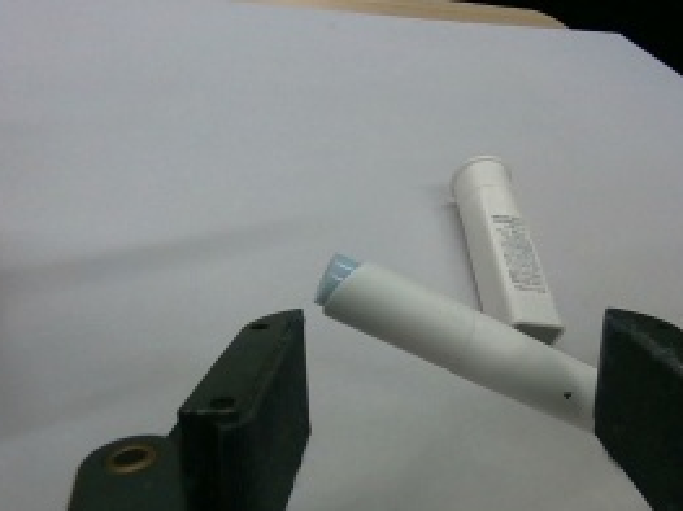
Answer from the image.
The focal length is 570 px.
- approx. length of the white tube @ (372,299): 51 millimeters
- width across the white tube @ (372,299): 13 millimeters
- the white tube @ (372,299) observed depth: 102 millimeters
